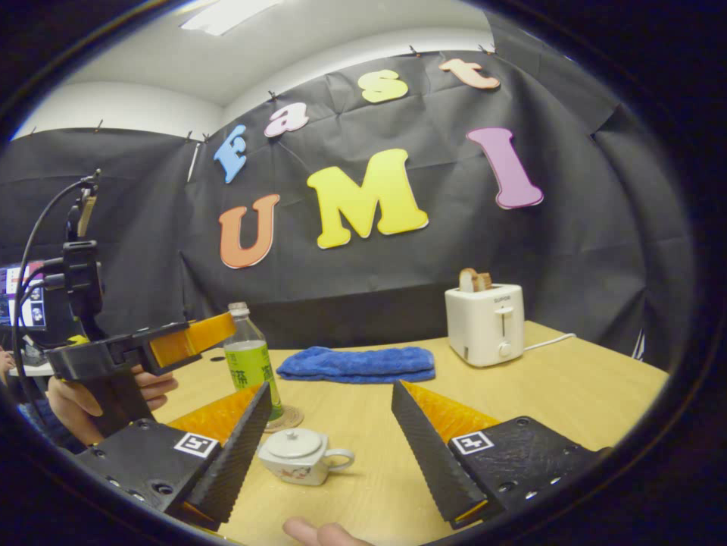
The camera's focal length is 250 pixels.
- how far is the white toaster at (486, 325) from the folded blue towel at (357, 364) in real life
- About 26.8 centimeters.
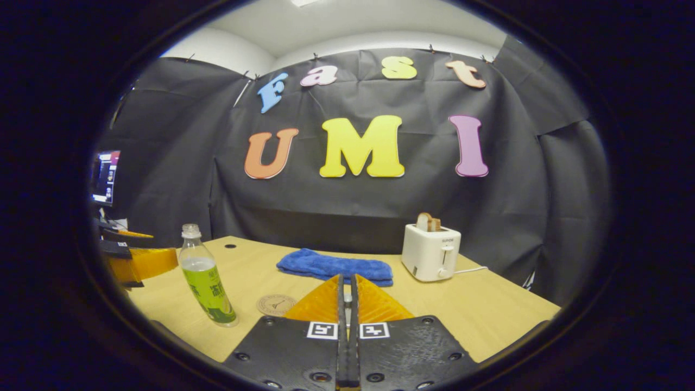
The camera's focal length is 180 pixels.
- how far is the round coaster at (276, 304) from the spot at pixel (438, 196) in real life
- About 65.5 centimeters.
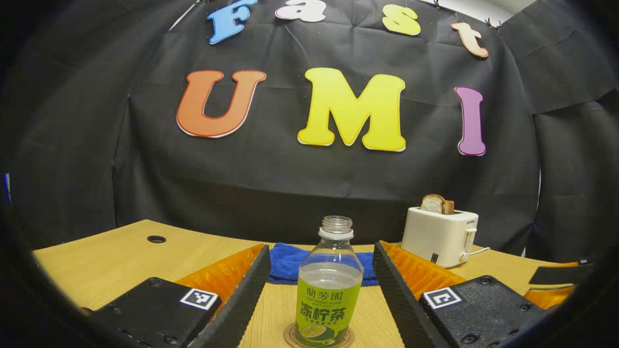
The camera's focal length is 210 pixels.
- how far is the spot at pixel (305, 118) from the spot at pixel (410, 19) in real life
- About 81.3 centimeters.
